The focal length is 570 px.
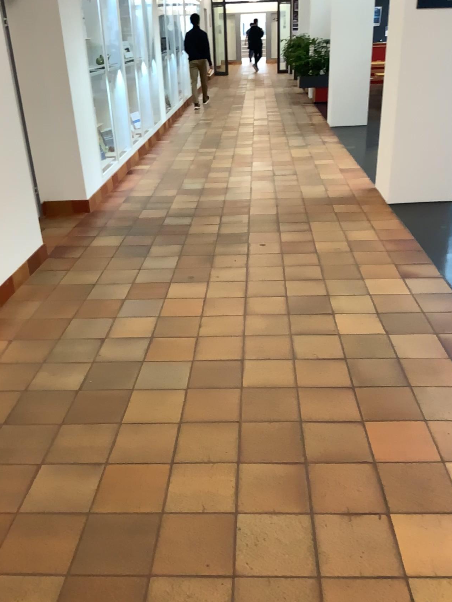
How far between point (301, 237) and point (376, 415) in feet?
7.47

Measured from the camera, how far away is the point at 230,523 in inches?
73.7

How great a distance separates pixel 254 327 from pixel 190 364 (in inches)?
19.3

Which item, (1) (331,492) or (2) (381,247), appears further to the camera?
(2) (381,247)

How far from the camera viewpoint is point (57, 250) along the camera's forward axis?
4402 mm

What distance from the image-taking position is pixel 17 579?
5.64 feet

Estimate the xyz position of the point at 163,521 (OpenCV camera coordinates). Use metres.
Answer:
(-0.21, 0.73, 1.90)

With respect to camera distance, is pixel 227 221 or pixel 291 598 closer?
pixel 291 598

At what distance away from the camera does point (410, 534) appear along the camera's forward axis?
1.80m

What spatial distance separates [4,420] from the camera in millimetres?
2448

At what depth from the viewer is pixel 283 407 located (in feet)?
8.08

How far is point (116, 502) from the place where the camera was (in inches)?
78.1

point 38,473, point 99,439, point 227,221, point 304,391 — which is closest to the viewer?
point 38,473

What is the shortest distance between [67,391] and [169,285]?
125cm

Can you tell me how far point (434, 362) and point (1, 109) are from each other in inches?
113

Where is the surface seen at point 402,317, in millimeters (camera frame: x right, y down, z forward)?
(988, 90, 3172)

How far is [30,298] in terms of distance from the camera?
143 inches

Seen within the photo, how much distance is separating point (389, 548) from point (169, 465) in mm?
831

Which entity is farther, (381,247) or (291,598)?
(381,247)

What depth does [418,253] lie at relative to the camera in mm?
4092

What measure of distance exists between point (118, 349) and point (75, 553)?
1.31 metres

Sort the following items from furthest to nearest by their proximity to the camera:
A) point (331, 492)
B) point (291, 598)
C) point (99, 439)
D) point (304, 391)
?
point (304, 391), point (99, 439), point (331, 492), point (291, 598)

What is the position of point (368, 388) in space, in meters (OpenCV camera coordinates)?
(0.64, 0.40, 2.56)
